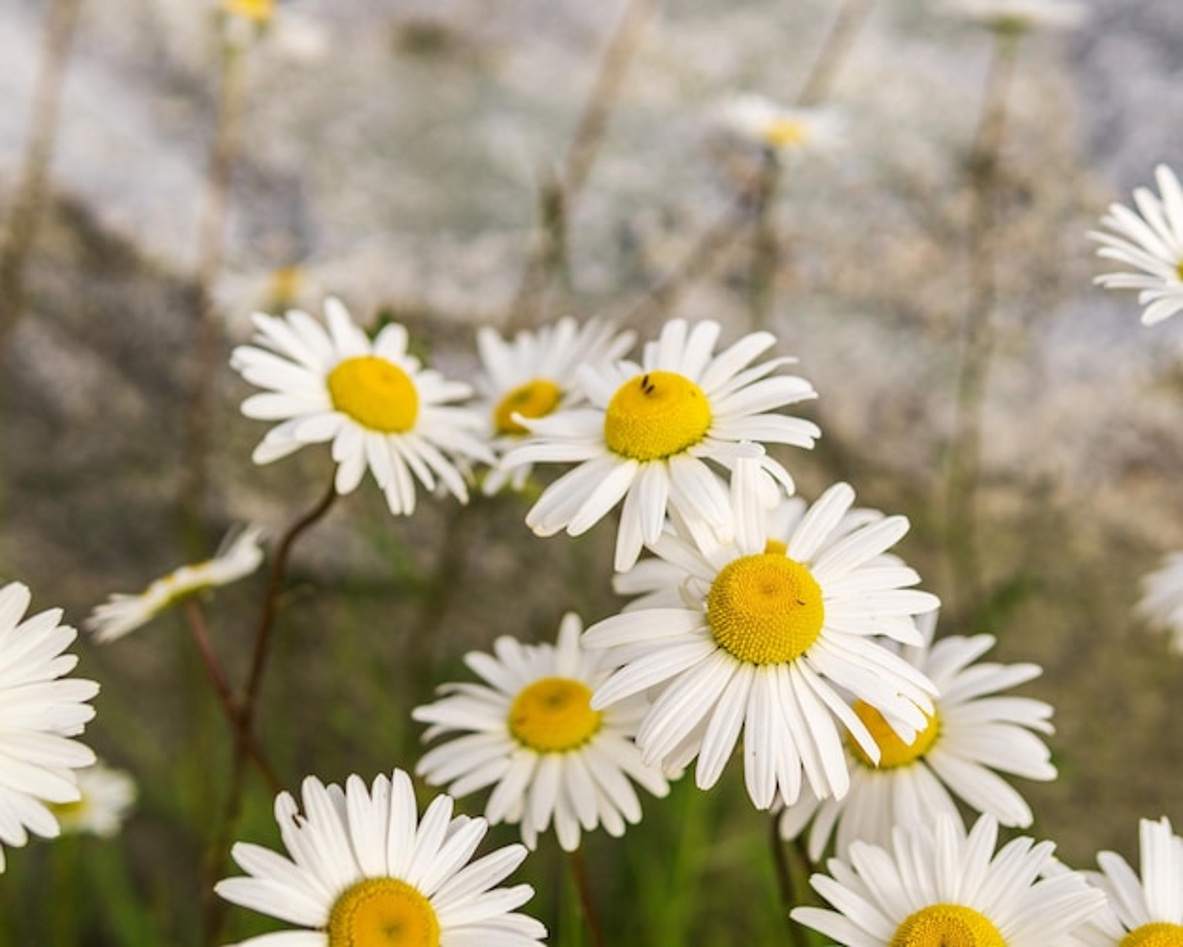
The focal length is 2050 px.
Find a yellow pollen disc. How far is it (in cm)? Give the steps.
Location: (766, 609)
Opposite edges: (707, 603), (824, 613)
Apparent size = sqrt((824 - 707)**2 + (613 - 603)**2) = 117 px
Actual size ~ 1.6 cm
Distance = focal length * actual size / apparent size = 2050 * 1.6 / 117 = 28.0 cm
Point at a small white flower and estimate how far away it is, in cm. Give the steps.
Location: (666, 437)
Opposite edges: (526, 516), (794, 377)
Apparent size = sqrt((794 - 526)**2 + (516 - 377)**2) = 302 px
Actual size ~ 4.4 cm
Distance = focal length * actual size / apparent size = 2050 * 4.4 / 302 = 29.9 cm
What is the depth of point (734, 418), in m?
0.300
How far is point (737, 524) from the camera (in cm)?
28.5
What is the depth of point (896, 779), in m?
0.295
